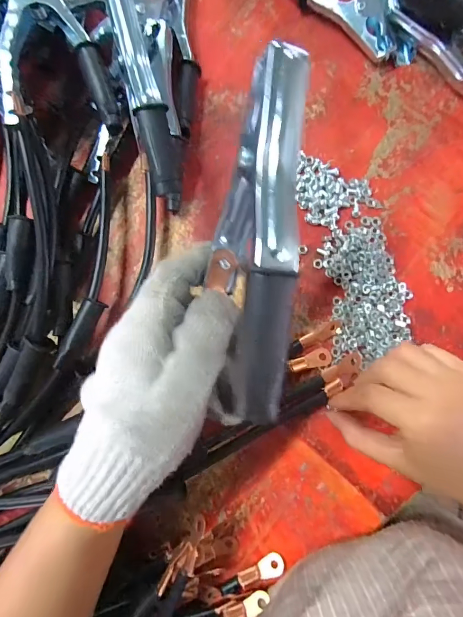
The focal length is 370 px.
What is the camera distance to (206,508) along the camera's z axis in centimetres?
31.1

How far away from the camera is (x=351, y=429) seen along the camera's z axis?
279mm

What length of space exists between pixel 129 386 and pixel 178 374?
0.076 feet

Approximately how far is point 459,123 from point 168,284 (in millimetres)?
304

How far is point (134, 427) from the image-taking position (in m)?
0.167

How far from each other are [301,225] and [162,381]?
0.673 ft

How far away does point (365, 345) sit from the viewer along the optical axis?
308 millimetres

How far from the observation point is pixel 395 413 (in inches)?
9.77

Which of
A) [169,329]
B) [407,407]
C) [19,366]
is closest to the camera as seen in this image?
[169,329]

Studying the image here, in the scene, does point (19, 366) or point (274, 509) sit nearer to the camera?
point (19, 366)

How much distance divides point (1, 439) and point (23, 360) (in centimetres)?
7.7

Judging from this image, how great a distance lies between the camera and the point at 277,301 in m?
0.141

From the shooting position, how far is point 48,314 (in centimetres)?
28.0

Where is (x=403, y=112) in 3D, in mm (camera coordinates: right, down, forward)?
(152, -173, 320)

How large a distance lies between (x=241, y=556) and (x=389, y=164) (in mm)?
353

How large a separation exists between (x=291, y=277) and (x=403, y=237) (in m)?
0.219

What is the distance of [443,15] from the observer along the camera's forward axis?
290 mm

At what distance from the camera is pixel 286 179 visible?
0.478ft

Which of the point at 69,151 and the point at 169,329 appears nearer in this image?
the point at 169,329

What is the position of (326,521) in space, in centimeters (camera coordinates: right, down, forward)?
(7.7, 17.3, 31.0)

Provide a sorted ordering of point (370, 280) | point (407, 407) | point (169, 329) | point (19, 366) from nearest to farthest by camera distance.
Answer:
point (169, 329) < point (407, 407) < point (19, 366) < point (370, 280)

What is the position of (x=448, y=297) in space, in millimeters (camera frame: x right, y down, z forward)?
(182, -10, 314)

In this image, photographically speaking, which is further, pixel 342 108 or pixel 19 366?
pixel 342 108
